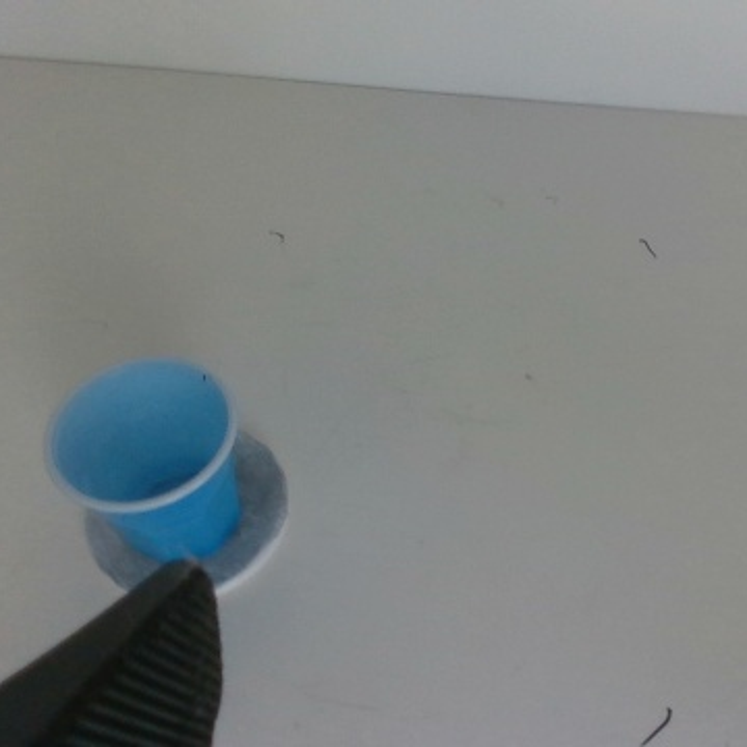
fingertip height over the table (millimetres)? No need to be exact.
~281 mm
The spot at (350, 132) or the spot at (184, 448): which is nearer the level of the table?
the spot at (350, 132)
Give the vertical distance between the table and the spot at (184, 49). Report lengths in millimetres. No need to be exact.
~18 mm
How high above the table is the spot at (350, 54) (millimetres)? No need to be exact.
~25 mm
